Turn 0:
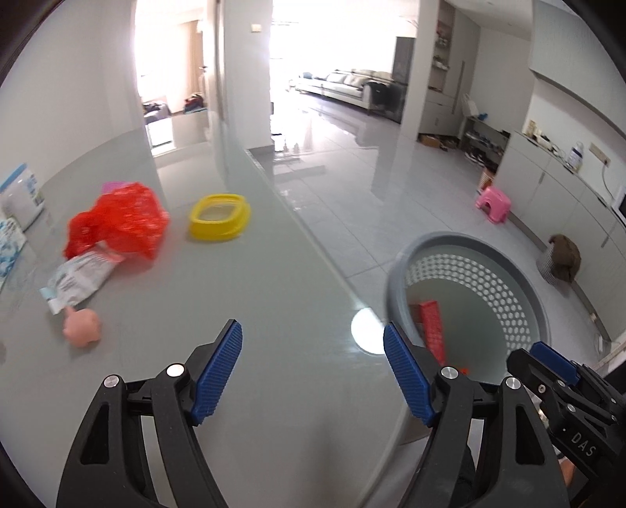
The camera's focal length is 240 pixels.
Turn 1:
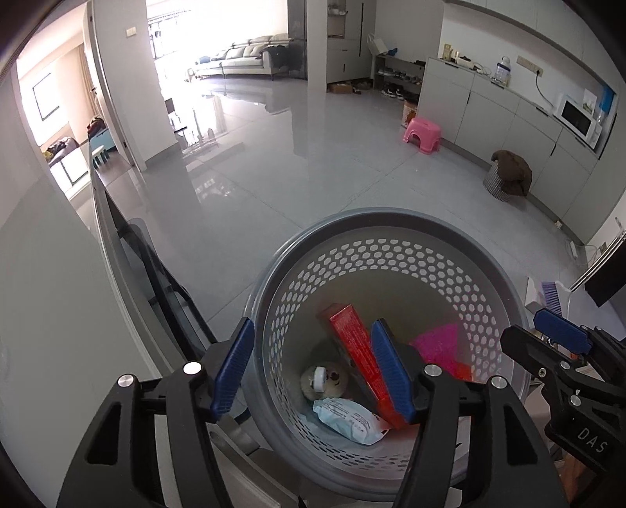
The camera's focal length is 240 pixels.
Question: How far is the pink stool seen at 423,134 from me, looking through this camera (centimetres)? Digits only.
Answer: 166

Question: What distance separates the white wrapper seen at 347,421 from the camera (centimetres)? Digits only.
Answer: 26

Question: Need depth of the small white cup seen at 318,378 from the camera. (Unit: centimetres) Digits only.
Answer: 33

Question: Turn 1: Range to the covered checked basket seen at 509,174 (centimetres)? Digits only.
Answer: 123

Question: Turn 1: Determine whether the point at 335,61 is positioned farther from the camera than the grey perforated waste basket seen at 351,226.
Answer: yes

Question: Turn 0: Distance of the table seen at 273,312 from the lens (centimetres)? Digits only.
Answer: 20

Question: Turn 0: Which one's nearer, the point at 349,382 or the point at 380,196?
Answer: point at 349,382

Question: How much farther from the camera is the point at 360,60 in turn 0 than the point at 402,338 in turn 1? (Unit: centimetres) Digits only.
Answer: 352

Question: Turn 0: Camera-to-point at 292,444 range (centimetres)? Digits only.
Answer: 13

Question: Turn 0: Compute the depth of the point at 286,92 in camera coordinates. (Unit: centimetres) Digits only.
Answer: 504

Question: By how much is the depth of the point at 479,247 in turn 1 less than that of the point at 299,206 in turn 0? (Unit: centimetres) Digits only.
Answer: 141

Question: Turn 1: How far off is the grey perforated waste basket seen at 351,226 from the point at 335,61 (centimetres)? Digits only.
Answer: 349

